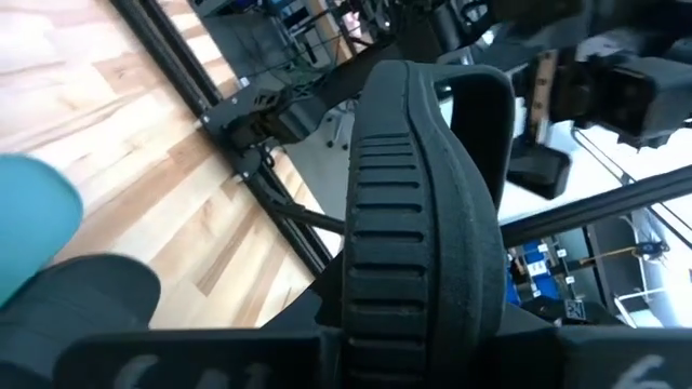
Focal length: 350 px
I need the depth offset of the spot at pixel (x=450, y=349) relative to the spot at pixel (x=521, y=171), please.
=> Around -239 mm
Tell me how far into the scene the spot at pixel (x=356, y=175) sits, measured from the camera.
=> Around 72 mm
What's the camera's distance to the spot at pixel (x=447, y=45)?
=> Around 485 mm
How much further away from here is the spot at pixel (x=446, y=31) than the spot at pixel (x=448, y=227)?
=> Around 411 mm
